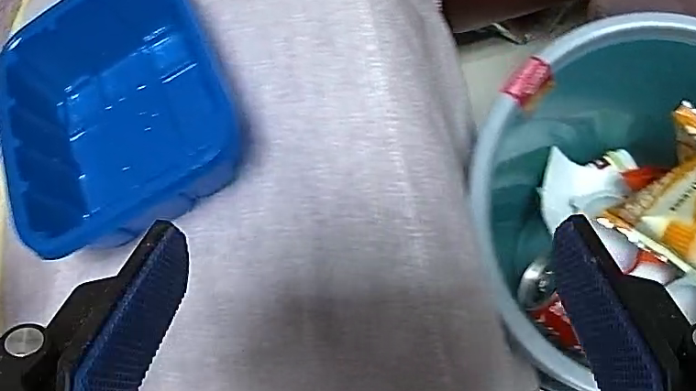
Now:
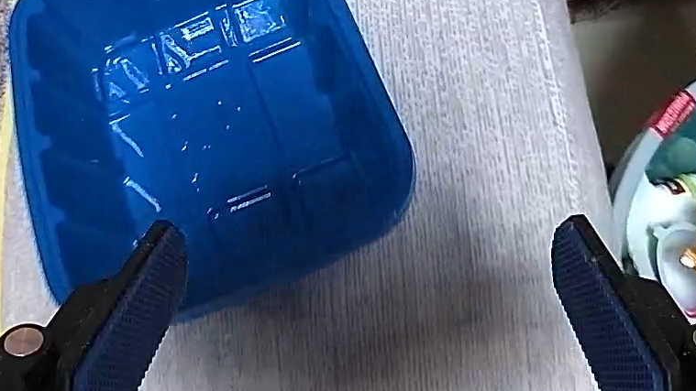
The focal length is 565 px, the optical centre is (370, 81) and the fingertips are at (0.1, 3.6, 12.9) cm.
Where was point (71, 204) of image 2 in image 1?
[36, 183]
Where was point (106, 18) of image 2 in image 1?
[64, 65]
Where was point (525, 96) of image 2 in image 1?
[351, 72]
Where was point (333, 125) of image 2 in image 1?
[212, 117]
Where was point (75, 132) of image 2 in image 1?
[42, 140]
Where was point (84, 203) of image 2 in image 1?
[46, 185]
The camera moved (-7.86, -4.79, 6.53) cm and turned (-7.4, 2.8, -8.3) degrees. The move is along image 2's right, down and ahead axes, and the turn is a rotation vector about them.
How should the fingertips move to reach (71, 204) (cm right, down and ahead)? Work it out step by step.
Same point in image 1: (36, 183)
Lens distortion: noticeable, but triangulation still works here
With the camera's turn undone = (36, 183) rotated by (7.4, -2.8, 8.3) degrees = (-5, 59)
Shift in y = 59 - 204 = -145 px
Pixels from centre = 59 - 81 = -22 px
Depth = (focal length × move down - pixels from centre × move ahead) / shift = (565 × (-4.79) - (-22) × 6.53) / (-145) = (-2706.35 - (-143.66)) / (-145) = -2562.69 / (-145) = 17.7 cm
Right of the camera ≈ -10.6 cm
Down from the camera ≈ 4.4 cm
Offset = (right, down, depth) - fingertips = (-10.6, 4.4, 17.7) - (0.1, 3.6, 12.9) = (-10.7, 0.8, 4.8) cm
If I closed now, would that point be between the fingertips? no
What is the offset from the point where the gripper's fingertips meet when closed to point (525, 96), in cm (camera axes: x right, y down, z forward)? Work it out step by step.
Same point in image 1: (351, 72)
Lens distortion: small
With the camera's turn undone = (351, 72) rotated by (7.4, -2.8, 8.3) degrees = (330, -6)
Shift in x = 330 - 525 = -195 px
Pixels from centre = 330 - 370 = -40 px
Depth = (focal length × move right - pixels from centre × move ahead) / shift = (565 × (-7.86) - (-40) × 6.53) / (-195) = (-4440.9 - (-261.2)) / (-195) = -4179.7 / (-195) = 21.4 cm
Right of the camera = (x - centre x) × depth / focal length = (525 - 370) × 21.4 / 565 = 5.9 cm
Down from the camera = (y - centre y) × depth / focal length = (96 - 81) × 21.4 / 565 = 0.6 cm
Offset = (right, down, depth) - fingertips = (5.9, 0.6, 21.4) - (0.1, 3.6, 12.9) = (5.8, -3.0, 8.5) cm
If I closed now, would that point be between the fingertips? no
